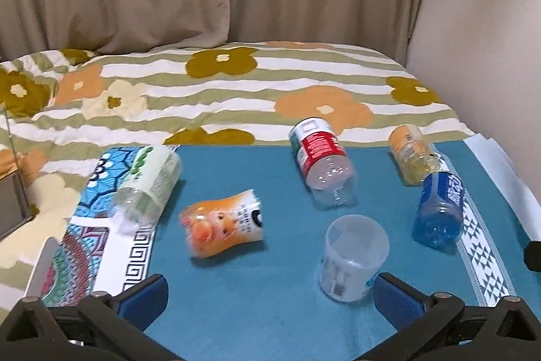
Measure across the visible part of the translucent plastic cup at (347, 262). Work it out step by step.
True size ≈ 9.2 cm
Edge pixels: (330, 298), (370, 217)
Apparent size = sqrt((370 - 330)^2 + (298 - 217)^2) = 90 px
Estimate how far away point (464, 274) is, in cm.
34.2
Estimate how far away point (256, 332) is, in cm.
30.0
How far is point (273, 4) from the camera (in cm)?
123.9
